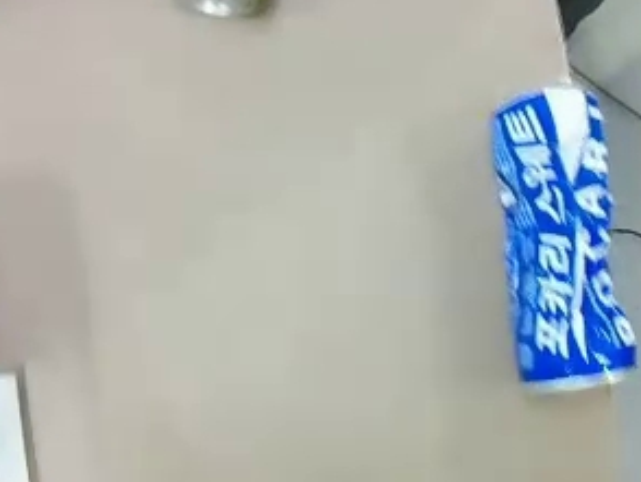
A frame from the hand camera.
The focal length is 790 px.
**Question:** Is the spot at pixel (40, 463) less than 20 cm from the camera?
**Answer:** No.

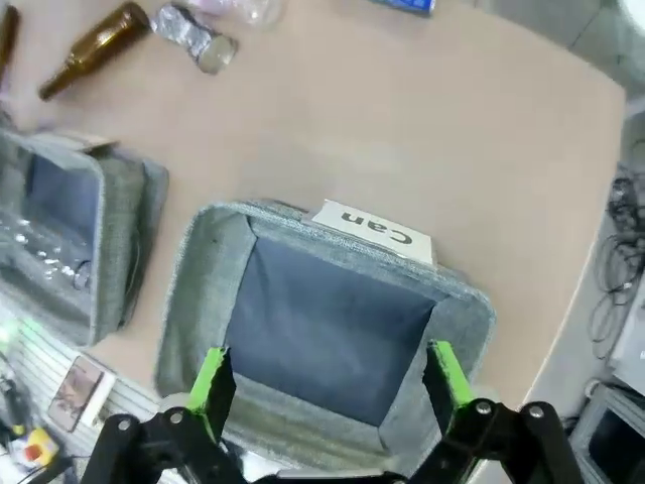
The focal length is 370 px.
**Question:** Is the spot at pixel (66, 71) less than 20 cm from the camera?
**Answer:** No.

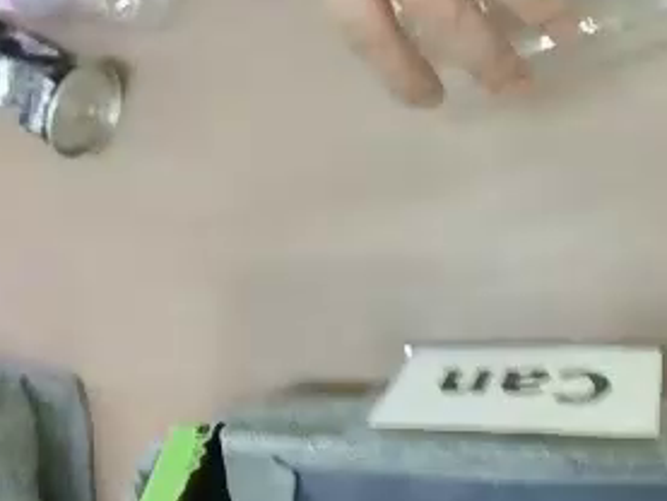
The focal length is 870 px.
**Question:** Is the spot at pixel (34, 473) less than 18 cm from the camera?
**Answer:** No.

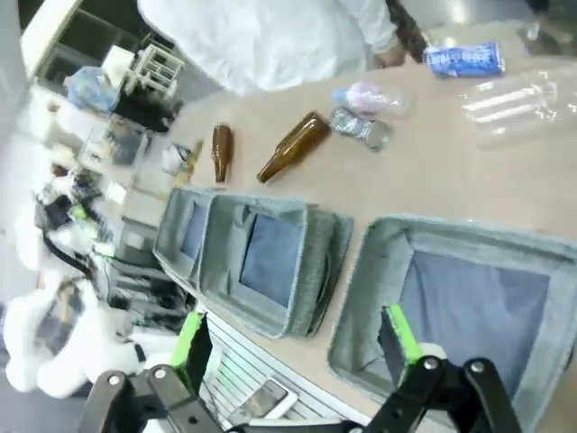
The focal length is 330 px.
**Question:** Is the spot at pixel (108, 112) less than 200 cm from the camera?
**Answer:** No.

